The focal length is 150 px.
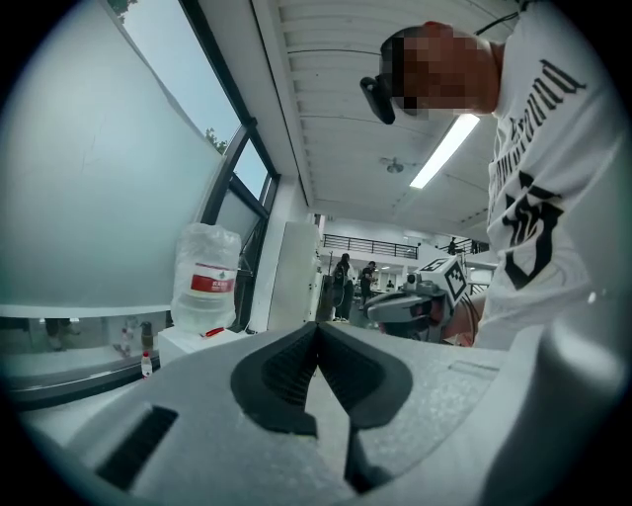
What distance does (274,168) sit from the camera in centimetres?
197.3

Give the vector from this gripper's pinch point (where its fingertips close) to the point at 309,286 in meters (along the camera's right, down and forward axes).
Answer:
(-0.078, 0.393, 1.699)

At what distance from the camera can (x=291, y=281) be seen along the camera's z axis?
5.861 ft

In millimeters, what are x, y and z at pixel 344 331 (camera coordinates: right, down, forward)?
(19, 55, 92)

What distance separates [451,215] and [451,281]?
12.936 feet

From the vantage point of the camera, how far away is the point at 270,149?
162.2 cm

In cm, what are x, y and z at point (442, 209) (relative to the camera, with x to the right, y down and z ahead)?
(271.1, -87.2, 254.6)

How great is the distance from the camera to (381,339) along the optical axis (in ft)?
0.23

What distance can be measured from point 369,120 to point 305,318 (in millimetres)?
2465

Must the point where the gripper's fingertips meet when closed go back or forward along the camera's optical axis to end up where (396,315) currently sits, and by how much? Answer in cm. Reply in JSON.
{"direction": "forward", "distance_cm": 9.0}

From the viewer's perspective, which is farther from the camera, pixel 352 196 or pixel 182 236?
pixel 352 196

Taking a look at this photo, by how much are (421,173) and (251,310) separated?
2.71m

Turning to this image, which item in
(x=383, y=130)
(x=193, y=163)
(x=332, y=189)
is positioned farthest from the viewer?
(x=332, y=189)

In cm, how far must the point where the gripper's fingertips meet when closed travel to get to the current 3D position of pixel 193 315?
61.0

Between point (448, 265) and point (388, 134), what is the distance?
6.336ft

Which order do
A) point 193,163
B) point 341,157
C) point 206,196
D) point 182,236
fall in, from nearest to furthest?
point 182,236 < point 193,163 < point 206,196 < point 341,157

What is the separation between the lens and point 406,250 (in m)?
4.92

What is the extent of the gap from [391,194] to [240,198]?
257.1cm

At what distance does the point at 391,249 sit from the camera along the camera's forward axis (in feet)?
16.06

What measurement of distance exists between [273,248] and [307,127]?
1.58m

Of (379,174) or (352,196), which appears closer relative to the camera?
(379,174)

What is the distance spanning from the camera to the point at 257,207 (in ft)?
5.39

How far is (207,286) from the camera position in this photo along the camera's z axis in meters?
0.48

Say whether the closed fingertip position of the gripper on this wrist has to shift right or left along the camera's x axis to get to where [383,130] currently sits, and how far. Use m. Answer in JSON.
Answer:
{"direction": "right", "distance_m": 0.777}

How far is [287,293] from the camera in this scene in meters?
1.76

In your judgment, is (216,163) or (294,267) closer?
(216,163)

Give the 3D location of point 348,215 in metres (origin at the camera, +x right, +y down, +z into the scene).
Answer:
(0.743, -0.773, 3.290)
